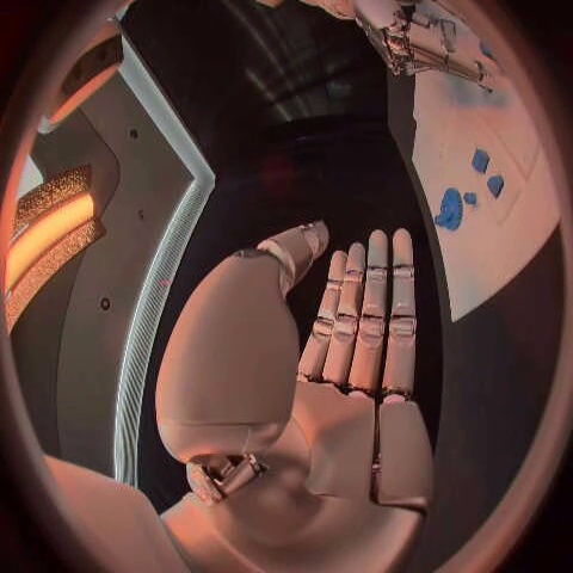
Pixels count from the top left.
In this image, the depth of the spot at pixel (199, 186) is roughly 155 cm.
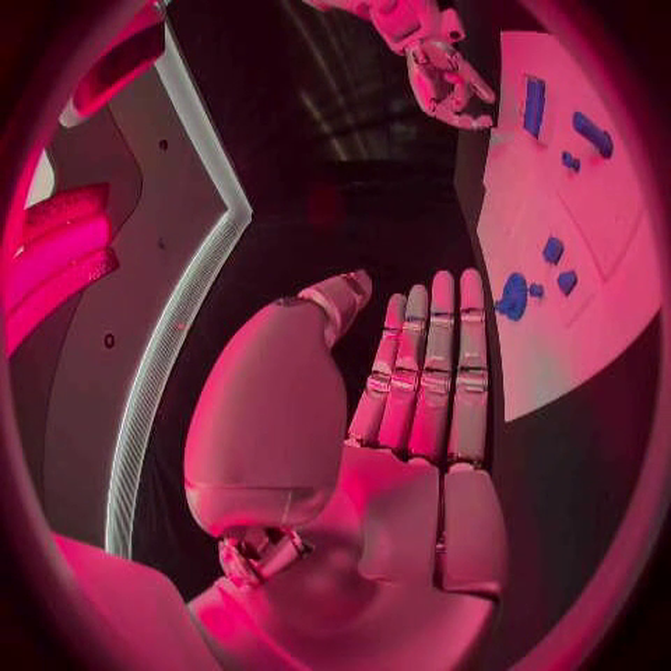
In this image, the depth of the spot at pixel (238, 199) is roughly 154 cm.
